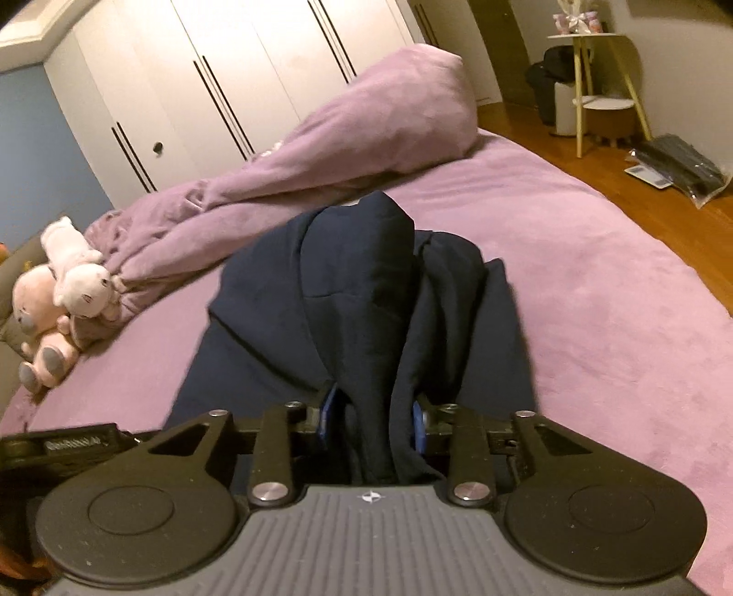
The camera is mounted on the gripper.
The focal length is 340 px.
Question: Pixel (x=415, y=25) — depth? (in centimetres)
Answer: That's 148.2cm.

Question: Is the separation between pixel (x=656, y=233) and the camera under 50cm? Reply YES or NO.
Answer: NO

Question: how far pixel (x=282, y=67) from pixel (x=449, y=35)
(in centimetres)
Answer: ~194.6cm

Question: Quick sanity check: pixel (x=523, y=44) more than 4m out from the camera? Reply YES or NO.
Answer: NO

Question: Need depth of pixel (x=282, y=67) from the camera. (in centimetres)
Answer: Roughly 161.8cm.

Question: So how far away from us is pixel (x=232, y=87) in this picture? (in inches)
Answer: It's 65.1in away.

